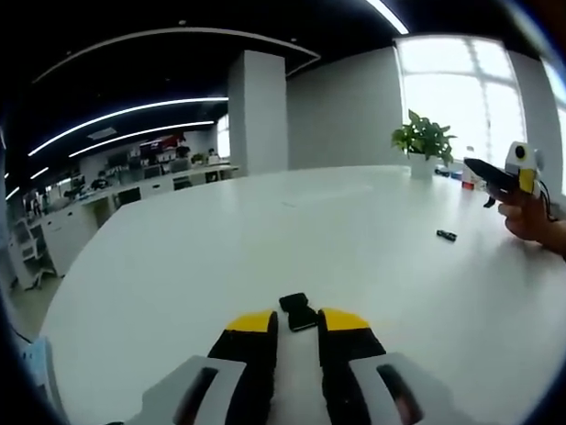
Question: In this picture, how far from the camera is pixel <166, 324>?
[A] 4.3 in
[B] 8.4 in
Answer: [A]

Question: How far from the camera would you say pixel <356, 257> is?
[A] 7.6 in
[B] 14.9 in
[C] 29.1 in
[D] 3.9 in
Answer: [A]

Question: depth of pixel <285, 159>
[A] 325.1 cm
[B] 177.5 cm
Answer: [A]

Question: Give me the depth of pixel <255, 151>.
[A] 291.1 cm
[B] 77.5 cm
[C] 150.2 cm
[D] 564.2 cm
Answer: [A]

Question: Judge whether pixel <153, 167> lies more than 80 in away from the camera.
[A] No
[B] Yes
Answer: [B]

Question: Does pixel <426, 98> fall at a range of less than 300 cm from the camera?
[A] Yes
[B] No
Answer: [A]

